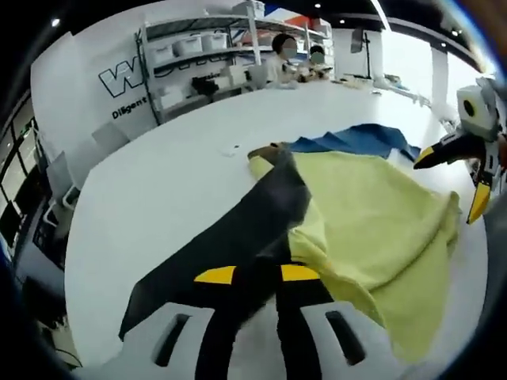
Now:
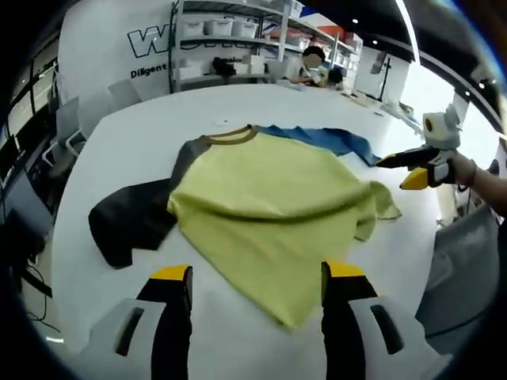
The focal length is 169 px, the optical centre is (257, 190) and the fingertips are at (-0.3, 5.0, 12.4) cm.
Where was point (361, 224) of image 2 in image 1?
[449, 245]
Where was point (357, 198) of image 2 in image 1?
[442, 219]
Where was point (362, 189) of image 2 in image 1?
[444, 206]
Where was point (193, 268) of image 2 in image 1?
out of view
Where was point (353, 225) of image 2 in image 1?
[443, 251]
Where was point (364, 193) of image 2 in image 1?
[446, 210]
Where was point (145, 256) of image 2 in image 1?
out of view
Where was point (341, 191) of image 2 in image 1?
[429, 220]
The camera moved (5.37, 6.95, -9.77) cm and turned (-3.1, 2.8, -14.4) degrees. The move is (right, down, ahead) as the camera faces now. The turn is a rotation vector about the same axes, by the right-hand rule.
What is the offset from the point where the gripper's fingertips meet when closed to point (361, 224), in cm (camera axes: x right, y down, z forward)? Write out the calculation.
In image 1: (449, 245)
Lens distortion: too large to triangulate
Estimated depth ~ 20.4 cm
Right of the camera ~ 15.0 cm
Down from the camera ~ 4.9 cm
Offset = (right, down, depth) - fingertips = (15.0, 4.9, 20.4) - (-0.3, 5.0, 12.4) = (15.3, -0.1, 8.0) cm
Would the fingertips close on that exact spot? no
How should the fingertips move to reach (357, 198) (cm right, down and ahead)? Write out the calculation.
In image 1: (442, 219)
Lens distortion: too large to triangulate
Estimated depth ~ 20.9 cm
Right of the camera ~ 14.3 cm
Down from the camera ~ 1.2 cm
Offset = (right, down, depth) - fingertips = (14.3, 1.2, 20.9) - (-0.3, 5.0, 12.4) = (14.6, -3.8, 8.5) cm
Would the fingertips close on that exact spot? no
